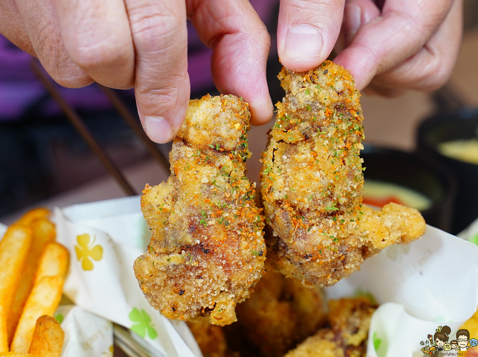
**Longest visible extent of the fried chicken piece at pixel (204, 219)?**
around 2.8 in

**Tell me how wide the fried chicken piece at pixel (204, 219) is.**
around 1.6 in

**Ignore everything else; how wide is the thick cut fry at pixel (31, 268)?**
around 0.6 in

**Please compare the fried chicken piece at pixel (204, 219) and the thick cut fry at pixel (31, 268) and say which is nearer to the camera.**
the fried chicken piece

